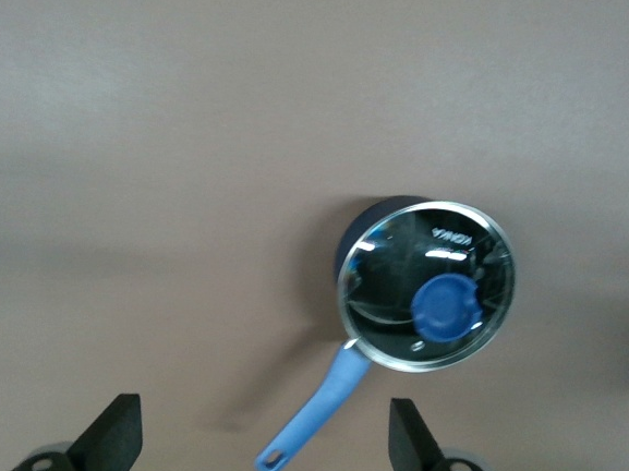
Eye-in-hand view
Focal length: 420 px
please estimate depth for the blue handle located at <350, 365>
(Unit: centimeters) Approx. 42.6 cm
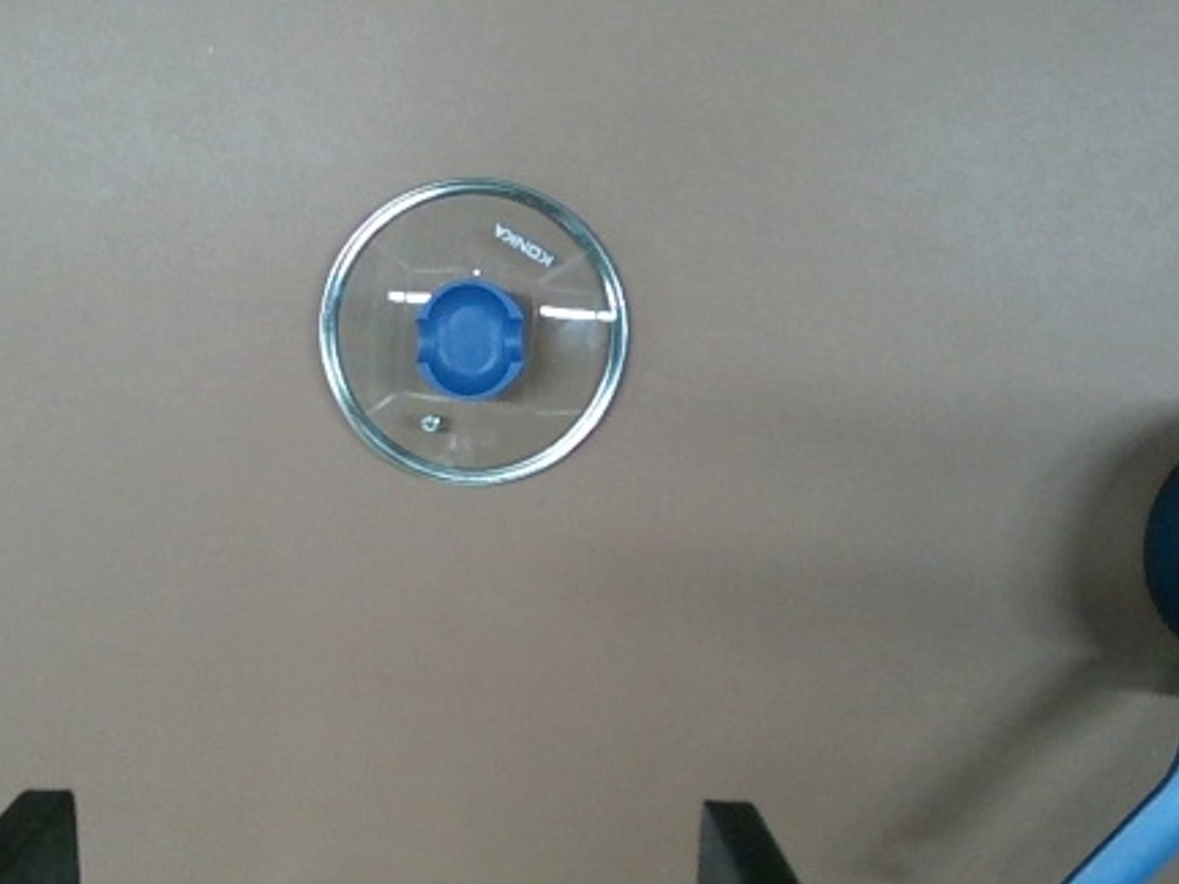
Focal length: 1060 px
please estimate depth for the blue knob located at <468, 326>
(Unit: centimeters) Approx. 52.4 cm
